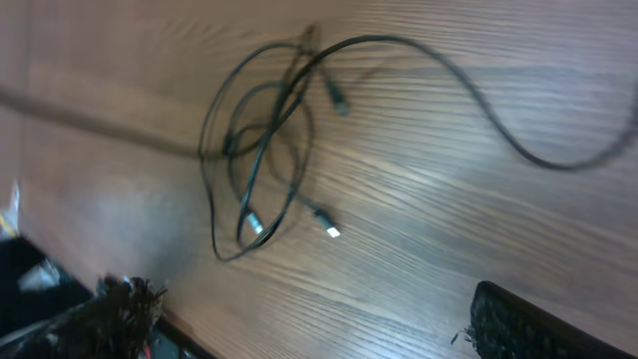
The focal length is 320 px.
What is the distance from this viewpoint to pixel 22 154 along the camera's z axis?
788mm

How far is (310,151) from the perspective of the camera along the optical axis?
1.318ft

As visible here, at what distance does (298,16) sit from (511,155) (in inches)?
11.46

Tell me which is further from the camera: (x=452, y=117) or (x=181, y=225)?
(x=181, y=225)

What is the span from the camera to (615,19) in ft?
0.86

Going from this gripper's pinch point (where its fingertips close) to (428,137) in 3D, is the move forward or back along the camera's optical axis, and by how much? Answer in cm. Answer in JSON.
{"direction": "forward", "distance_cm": 24.0}

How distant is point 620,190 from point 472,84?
0.15 m

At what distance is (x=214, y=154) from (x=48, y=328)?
43.3 centimetres

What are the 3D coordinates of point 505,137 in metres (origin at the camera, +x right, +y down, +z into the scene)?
(0.178, -0.038, 0.301)

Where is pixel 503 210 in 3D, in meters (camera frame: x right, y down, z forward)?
(0.178, 0.031, 0.305)

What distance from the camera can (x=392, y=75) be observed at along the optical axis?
350 mm

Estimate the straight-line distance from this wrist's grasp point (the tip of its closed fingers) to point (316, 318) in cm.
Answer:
34.6

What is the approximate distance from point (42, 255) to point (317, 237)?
0.75 m

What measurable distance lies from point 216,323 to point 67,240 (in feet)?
1.48

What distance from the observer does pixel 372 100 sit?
0.36m

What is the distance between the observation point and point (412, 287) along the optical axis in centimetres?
35.0

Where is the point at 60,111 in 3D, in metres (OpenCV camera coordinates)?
(-0.552, -0.144, 0.690)

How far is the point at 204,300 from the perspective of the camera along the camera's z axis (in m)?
0.50

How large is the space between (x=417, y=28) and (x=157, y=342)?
59.6 centimetres

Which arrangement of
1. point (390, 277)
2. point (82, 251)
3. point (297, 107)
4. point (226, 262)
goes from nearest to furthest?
point (390, 277) → point (297, 107) → point (226, 262) → point (82, 251)

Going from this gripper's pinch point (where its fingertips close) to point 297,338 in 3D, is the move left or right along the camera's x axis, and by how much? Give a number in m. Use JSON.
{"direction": "left", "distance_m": 0.024}

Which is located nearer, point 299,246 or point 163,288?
point 299,246

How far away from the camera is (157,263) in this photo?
0.56 meters

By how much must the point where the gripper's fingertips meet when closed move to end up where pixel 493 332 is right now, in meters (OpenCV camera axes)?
(0.047, 0.006, -0.010)

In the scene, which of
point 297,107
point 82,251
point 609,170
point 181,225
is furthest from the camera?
point 82,251

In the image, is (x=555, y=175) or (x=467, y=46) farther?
(x=467, y=46)

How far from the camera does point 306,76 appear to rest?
0.40 metres
